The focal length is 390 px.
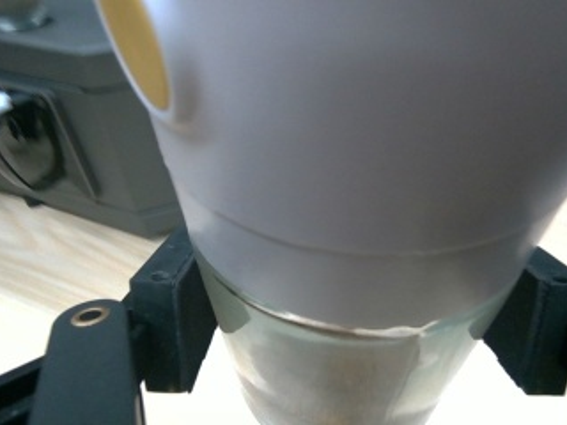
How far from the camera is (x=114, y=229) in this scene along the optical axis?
0.283m

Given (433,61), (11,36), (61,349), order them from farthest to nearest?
(11,36) > (61,349) > (433,61)

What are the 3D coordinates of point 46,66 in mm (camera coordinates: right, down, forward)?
(-129, -80, 216)

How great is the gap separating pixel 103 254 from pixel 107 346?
226mm

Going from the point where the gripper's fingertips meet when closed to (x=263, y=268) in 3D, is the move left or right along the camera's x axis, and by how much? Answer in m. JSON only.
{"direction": "left", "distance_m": 0.018}

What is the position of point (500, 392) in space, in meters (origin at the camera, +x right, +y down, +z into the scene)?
(0.106, 0.088, 0.182)

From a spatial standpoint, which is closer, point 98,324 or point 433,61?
point 433,61

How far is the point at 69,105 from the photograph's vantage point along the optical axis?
0.730 feet

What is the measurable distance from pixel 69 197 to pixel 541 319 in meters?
0.291

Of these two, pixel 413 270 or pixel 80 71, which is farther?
pixel 80 71

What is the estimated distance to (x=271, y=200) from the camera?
4.8 cm

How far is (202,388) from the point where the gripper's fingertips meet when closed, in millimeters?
125

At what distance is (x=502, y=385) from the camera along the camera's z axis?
0.184 metres

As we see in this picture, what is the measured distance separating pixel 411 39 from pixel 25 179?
29.9cm

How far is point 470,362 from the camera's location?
0.195 meters

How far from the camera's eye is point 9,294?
0.245 meters

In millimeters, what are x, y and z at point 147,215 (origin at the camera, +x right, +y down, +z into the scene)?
(-91, 2, 265)

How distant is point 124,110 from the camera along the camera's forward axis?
22.3 centimetres

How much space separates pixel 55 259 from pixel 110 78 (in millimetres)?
130

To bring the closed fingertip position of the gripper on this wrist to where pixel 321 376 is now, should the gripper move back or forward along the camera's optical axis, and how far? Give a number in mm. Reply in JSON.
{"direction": "back", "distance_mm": 42}

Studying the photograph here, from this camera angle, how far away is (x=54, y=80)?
8.70 inches

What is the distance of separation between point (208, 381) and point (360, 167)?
7.17 inches

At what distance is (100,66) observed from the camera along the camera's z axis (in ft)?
0.671

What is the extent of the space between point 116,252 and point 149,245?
0.071 ft

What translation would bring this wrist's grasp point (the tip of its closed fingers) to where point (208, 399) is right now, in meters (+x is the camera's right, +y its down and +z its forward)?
(-0.051, 0.083, 0.075)

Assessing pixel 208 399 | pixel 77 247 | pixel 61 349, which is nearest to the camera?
pixel 61 349

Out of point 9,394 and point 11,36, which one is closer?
point 9,394
